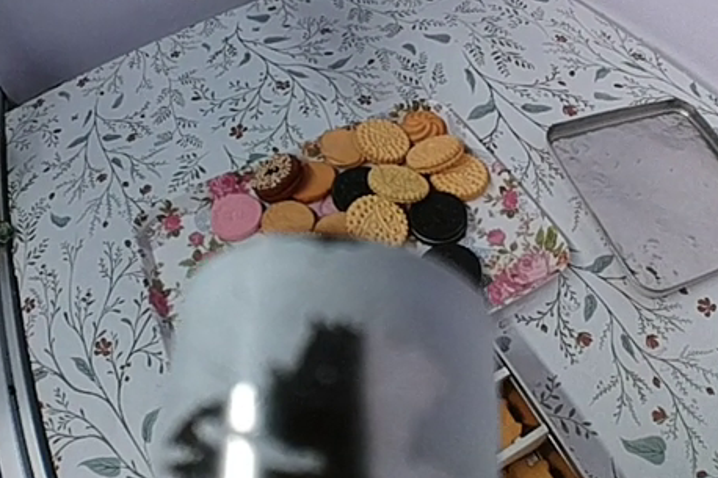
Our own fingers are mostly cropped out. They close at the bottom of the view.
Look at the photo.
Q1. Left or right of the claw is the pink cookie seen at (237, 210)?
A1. left

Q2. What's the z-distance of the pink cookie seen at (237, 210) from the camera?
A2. 43cm

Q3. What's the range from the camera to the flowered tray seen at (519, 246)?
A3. 39cm

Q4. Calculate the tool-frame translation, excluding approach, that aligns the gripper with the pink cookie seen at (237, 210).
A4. 8cm left, then 10cm down

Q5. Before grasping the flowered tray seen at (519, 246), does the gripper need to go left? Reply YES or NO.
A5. NO

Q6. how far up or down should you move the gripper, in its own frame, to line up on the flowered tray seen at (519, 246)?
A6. 11cm down

